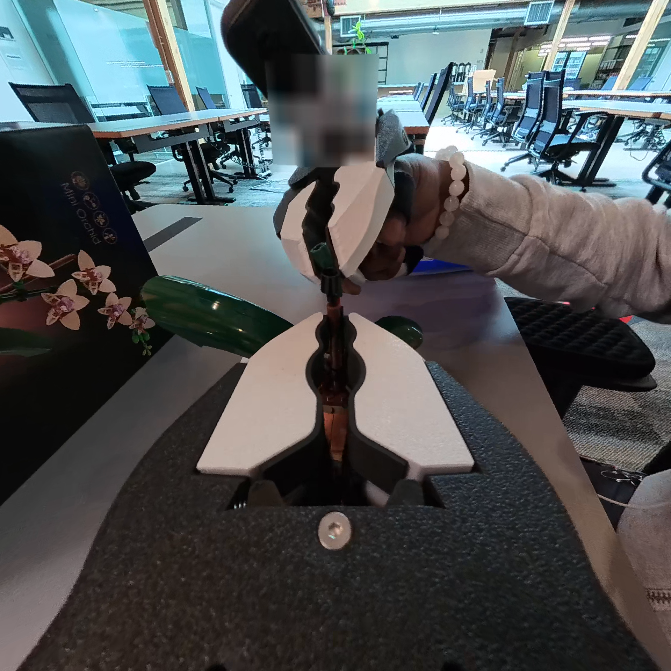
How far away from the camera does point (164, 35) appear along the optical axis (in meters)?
3.209

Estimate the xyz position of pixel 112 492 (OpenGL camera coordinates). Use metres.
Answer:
(-0.150, -0.106, -0.190)

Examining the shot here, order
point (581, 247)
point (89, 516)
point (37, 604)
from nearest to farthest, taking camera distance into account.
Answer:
1. point (37, 604)
2. point (89, 516)
3. point (581, 247)

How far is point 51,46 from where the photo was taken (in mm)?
3571

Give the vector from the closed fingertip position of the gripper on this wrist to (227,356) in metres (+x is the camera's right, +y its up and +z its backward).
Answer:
(-0.111, -0.030, -0.145)

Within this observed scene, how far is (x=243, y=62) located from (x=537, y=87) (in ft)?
15.349

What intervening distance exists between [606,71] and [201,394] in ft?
26.878

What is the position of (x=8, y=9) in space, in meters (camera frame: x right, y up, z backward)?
(-3.852, 3.835, -3.316)

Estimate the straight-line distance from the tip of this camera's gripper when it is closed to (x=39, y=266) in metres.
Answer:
0.205

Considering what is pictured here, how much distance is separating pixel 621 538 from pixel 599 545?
92 mm

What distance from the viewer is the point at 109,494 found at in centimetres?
19.0

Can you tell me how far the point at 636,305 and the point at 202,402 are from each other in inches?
14.89

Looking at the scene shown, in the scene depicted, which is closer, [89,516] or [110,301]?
[89,516]

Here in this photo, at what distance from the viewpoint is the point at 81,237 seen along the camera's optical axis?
209mm

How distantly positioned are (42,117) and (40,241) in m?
3.111

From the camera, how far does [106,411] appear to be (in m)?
0.241

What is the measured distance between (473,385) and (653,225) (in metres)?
0.202

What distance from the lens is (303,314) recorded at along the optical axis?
0.342 m

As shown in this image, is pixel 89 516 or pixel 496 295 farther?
pixel 496 295

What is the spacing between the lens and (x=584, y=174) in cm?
305.1

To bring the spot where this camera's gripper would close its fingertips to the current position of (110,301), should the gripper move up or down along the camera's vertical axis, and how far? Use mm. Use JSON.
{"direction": "up", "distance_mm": 20}

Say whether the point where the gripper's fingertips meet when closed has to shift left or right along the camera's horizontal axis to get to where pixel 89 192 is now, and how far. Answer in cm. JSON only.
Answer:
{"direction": "left", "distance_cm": 18.5}

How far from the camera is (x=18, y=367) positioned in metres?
0.184

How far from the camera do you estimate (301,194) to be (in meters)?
0.176

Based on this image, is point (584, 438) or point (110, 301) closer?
point (110, 301)

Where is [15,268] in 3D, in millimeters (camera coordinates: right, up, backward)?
(-199, 42, -175)

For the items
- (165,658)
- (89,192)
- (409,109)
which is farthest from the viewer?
(409,109)
